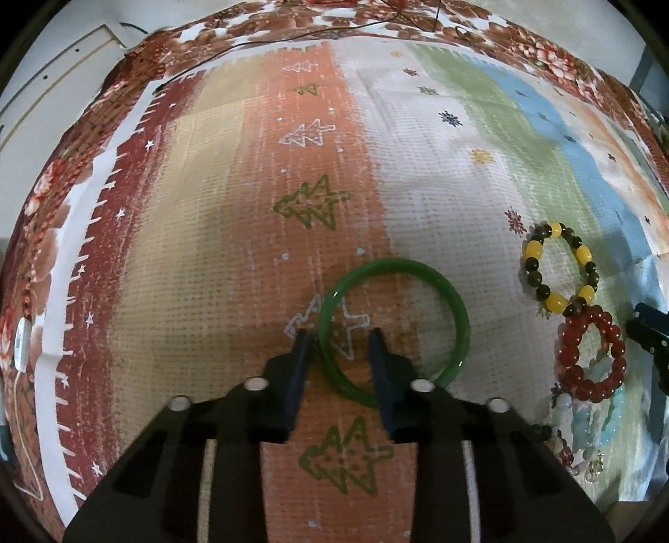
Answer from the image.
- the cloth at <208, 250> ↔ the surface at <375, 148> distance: 12.8 cm
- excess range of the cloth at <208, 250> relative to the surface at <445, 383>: 2.9 cm
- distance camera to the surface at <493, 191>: 15.0 cm
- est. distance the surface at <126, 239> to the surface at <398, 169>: 20.1 cm
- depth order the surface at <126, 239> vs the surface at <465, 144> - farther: the surface at <465, 144>
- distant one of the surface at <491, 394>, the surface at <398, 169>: the surface at <398, 169>
